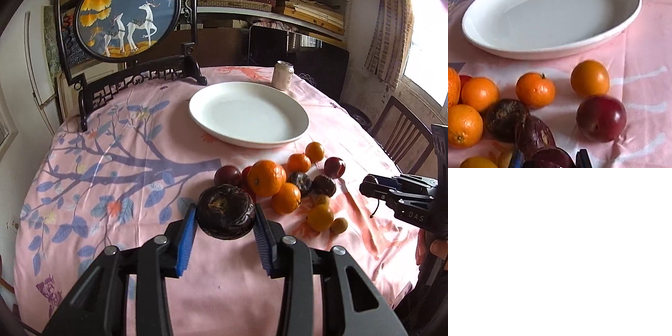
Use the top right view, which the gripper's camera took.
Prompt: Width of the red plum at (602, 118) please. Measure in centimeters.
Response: 4.0cm.

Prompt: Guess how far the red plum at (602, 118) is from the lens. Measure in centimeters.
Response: 17.7cm.

